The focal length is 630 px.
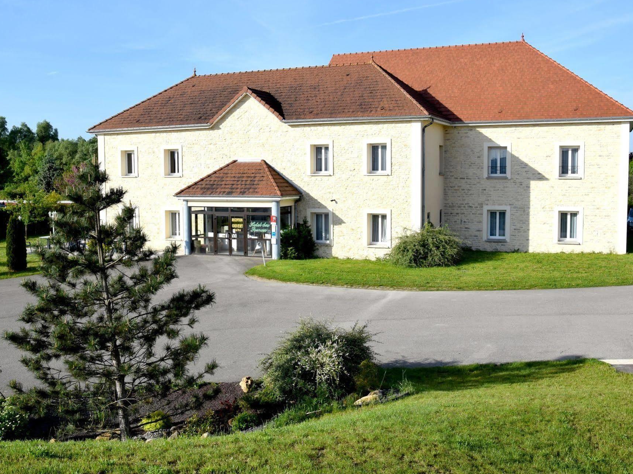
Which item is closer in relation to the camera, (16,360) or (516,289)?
(16,360)

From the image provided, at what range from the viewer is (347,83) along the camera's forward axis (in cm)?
2806

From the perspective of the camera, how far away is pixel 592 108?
2653 cm

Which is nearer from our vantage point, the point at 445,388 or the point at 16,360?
the point at 445,388

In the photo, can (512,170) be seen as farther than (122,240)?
Yes

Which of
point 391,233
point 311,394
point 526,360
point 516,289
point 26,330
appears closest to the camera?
point 26,330

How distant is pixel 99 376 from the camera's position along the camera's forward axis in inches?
332

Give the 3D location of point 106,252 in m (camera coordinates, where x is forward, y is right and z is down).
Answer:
(8.77, -2.97, 0.22)

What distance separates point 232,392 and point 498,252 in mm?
19195

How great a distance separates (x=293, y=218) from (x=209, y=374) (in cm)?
1709

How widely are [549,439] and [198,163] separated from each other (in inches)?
961

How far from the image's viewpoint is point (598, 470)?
256 inches

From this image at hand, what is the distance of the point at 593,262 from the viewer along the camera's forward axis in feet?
79.4

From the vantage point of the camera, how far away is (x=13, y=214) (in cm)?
3002

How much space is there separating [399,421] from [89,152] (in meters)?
74.3

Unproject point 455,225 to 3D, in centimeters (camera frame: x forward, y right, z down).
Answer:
(2879, 634, -53)

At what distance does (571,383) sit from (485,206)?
1865 cm

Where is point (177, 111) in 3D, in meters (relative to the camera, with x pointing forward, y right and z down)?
(30.16, -6.72, -6.07)

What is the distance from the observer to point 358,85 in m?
27.7

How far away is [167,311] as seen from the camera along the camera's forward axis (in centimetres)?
874

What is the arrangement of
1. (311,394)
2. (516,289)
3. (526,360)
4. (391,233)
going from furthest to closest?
(391,233) → (516,289) → (526,360) → (311,394)

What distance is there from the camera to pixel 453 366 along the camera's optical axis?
11823 millimetres

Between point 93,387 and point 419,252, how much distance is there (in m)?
17.1
